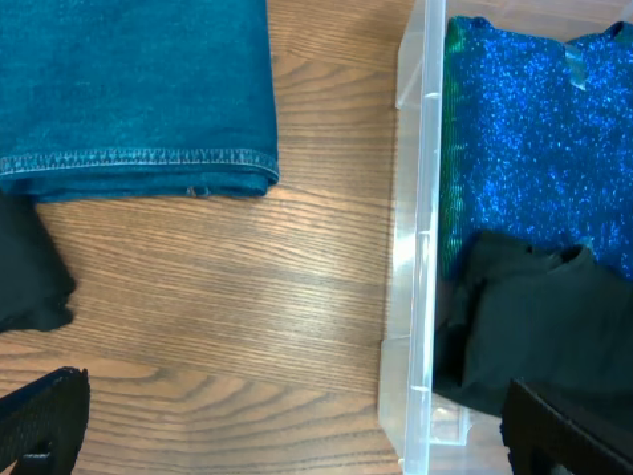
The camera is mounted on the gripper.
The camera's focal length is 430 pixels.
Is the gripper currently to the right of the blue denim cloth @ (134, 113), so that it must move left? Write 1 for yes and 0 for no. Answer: 1
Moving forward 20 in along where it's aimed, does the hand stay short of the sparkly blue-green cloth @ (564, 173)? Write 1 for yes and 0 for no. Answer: 0
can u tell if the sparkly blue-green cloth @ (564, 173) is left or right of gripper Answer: right
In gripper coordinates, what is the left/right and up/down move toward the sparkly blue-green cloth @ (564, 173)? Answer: right by 211 mm and down by 28 mm
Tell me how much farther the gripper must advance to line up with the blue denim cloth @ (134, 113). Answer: 248 mm
